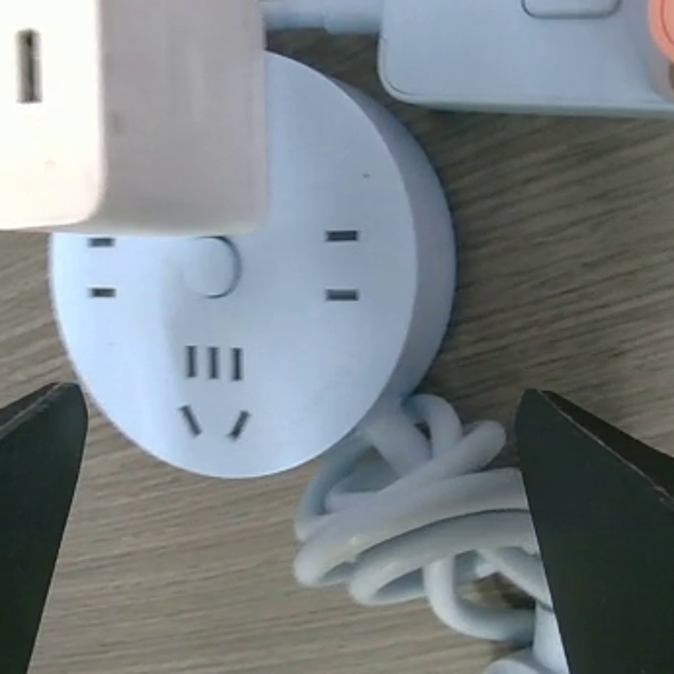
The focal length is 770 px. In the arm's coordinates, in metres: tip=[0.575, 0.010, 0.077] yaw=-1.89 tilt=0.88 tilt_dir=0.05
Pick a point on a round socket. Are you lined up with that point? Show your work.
Round socket: at (268, 337)
Where the gripper would land if lowered vertically: (336, 389)
Gap right in the picture: about -0.017 m
Gap up in the picture: about 0.010 m
Picture right, in the arm's axes = (cos(yaw), sin(yaw)) = (cos(-1.89), sin(-1.89)) = (-0.314, -0.949)
Picture up, in the arm's axes = (-sin(yaw), cos(yaw)) = (0.949, -0.314)
Move = gap right * picture right + gap up * picture up = -0.017 * (-0.314, -0.949) + 0.010 * (0.949, -0.314) = (0.015, 0.013) m
Goal = tip + move = (0.575, 0.010) + (0.015, 0.013) = (0.590, 0.023) m
Length of the move = sqrt(0.015^2 + 0.013^2) = 0.01985 m
Lined up (within 0.02 m)? 0.01985 < 0.02, so yes
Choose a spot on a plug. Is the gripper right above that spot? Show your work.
Plug: at (114, 61)
Where the gripper would land if lowered vertically: (336, 389)
Gap right in the picture: about -0.015 m
Gap up in the picture: about 0.058 m
Picture right, in the arm's axes = (cos(yaw), sin(yaw)) = (cos(-1.89), sin(-1.89)) = (-0.314, -0.949)
Picture up, in the arm's axes = (-sin(yaw), cos(yaw)) = (0.949, -0.314)
Move = gap right * picture right + gap up * picture up = -0.015 * (-0.314, -0.949) + 0.058 * (0.949, -0.314) = (0.060, -0.004) m
Goal = tip + move = (0.575, 0.010) + (0.060, -0.004) = (0.635, 0.006) m
Length of the move = sqrt(0.060^2 + (-0.004)^2) = 0.060 m
Lined up (within 0.02 m)? 0.060 >= 0.02, so no
